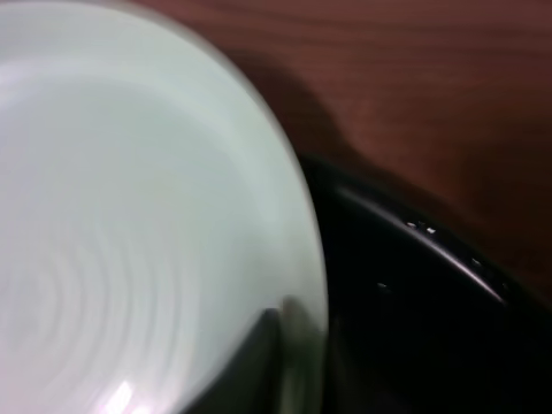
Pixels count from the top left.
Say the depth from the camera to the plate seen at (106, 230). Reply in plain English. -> About 0.142 metres from the camera.
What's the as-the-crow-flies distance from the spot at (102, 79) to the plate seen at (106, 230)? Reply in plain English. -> About 0.058 metres apart.
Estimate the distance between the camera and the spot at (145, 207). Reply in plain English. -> About 0.140 metres.
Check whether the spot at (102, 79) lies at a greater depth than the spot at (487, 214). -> Yes.
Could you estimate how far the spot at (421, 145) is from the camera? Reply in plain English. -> 0.130 metres.
